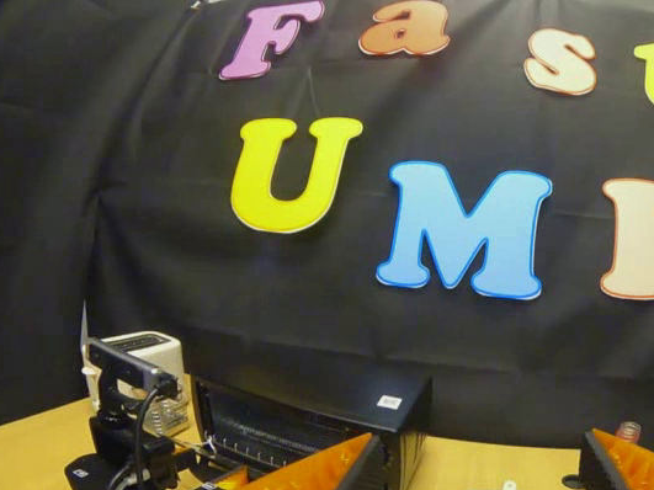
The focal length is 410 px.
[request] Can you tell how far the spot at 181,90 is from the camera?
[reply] 112.4 cm
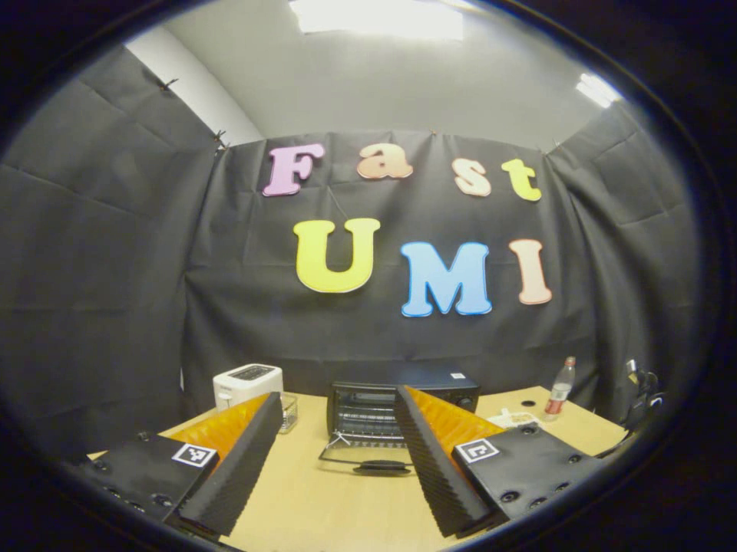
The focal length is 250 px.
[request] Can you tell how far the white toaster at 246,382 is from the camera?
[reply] 52.4 cm
